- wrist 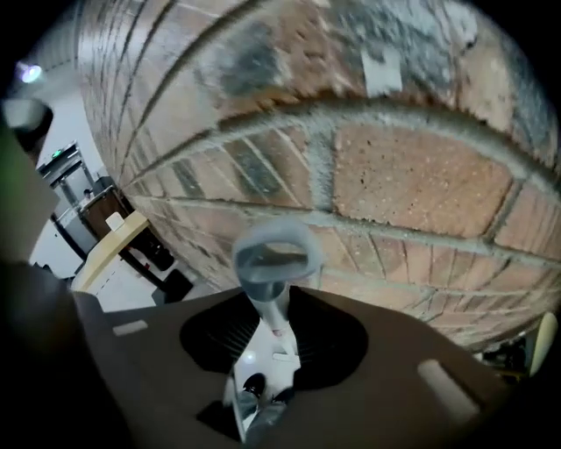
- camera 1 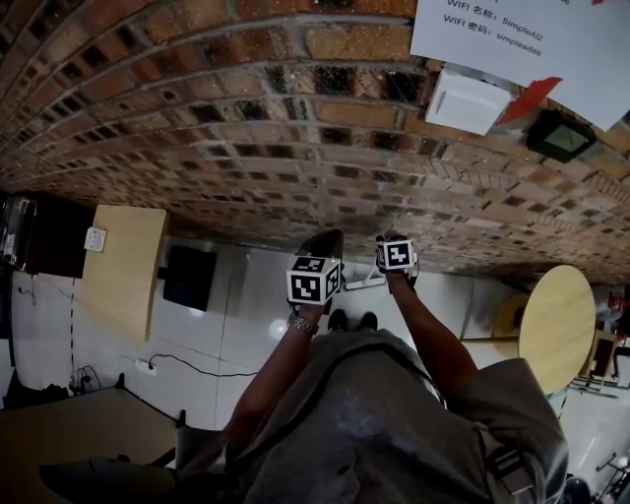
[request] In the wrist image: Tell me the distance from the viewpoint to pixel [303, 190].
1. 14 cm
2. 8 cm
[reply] 2.
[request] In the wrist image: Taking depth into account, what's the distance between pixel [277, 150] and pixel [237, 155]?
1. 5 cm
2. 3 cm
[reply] 2.
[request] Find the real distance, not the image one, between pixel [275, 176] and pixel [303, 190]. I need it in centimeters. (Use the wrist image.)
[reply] 2 cm
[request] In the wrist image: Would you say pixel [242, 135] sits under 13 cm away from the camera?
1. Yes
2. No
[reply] 1.
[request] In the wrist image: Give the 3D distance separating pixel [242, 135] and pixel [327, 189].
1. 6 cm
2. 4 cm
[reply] 1.
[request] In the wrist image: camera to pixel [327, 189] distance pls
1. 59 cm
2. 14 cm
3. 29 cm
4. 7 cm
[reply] 4.
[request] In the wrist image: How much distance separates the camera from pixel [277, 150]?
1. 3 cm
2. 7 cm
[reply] 2.
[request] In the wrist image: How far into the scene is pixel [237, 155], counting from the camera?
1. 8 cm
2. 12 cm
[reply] 1.
